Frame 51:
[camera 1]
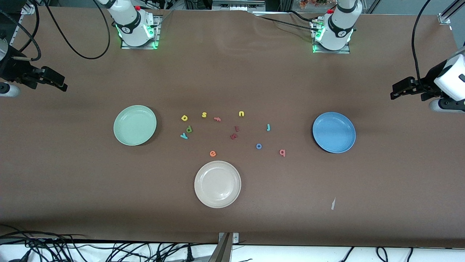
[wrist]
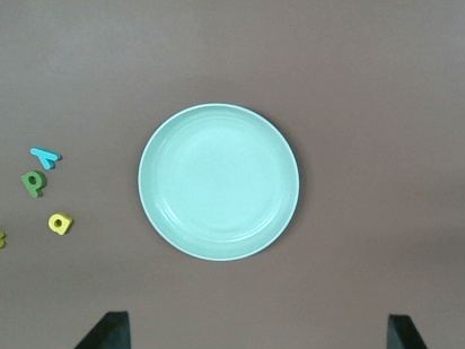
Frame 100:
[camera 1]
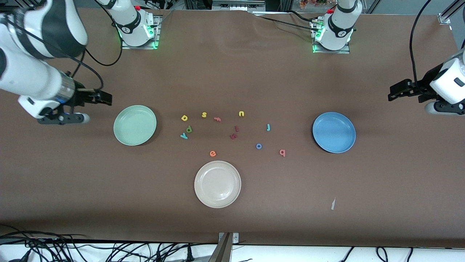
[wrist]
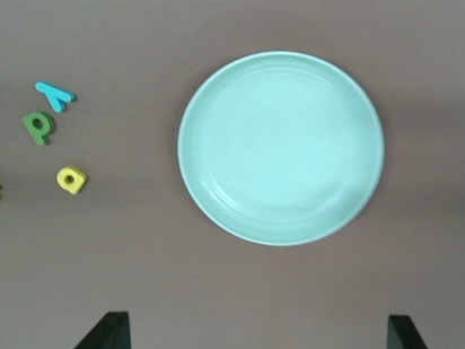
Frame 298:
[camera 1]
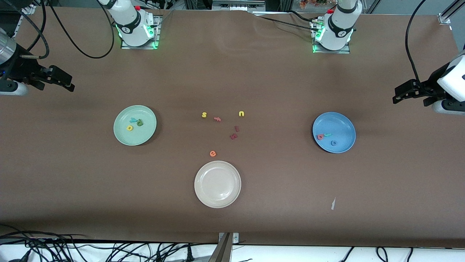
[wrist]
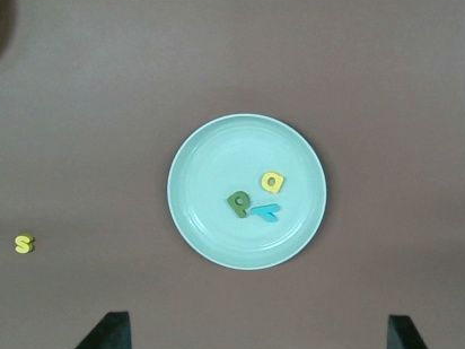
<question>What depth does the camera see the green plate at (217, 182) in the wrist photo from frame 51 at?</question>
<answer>About 56.2 cm from the camera.</answer>
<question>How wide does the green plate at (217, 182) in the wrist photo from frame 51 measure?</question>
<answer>My estimate is 20.0 cm.</answer>
